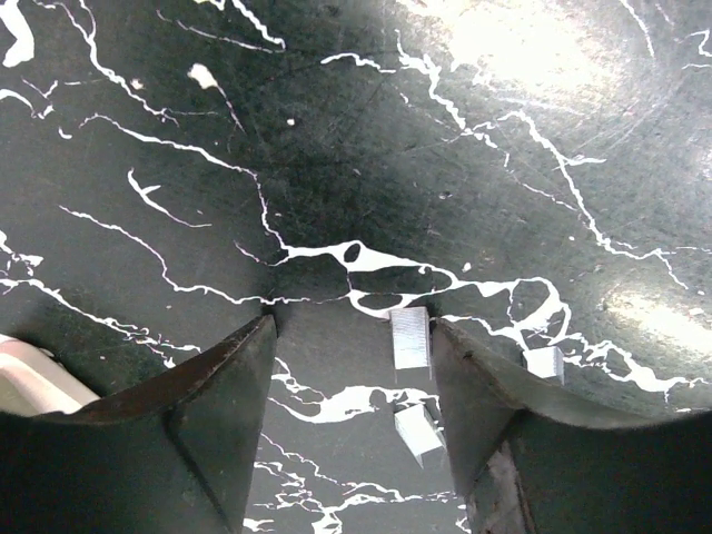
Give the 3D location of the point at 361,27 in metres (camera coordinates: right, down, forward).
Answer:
(0.001, -0.063, 0.111)

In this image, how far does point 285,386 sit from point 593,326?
4.48 inches

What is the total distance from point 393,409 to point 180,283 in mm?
92

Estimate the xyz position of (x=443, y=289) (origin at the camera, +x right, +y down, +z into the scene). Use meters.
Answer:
(0.029, 0.006, 0.145)

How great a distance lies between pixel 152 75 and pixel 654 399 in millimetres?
206

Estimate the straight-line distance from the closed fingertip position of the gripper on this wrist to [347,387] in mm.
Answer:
29

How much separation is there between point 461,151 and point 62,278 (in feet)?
0.442

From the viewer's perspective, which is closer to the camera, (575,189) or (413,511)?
(575,189)

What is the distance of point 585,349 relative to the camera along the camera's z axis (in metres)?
0.157

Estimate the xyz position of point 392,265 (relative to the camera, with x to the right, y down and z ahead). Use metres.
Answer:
(0.011, -0.002, 0.141)

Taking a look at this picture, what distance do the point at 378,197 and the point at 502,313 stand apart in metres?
0.060

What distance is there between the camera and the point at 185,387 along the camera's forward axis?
8.4 cm

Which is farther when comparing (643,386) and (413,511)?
(413,511)

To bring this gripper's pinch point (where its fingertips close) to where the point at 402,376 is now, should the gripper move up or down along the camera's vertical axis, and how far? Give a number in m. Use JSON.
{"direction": "down", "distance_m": 0.020}

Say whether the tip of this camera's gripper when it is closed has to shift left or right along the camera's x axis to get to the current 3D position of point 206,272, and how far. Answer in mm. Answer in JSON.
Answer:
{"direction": "left", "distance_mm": 48}

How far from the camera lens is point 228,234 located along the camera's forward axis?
0.448 ft

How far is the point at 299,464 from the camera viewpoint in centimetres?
18.2

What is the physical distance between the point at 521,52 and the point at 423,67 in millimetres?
26

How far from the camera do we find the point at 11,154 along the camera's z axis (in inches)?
4.94

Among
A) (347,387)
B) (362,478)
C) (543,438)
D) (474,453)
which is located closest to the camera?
(543,438)

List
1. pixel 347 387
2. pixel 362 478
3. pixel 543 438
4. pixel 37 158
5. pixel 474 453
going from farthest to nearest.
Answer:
pixel 362 478 > pixel 347 387 > pixel 37 158 > pixel 474 453 > pixel 543 438

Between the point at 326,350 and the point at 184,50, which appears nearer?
the point at 184,50

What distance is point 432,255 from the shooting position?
5.50 inches

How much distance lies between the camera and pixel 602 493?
0.052 m

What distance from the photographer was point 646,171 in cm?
12.8

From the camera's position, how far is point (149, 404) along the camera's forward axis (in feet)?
0.240

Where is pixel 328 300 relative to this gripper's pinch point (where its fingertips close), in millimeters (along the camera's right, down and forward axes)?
(-8, -9, -2)
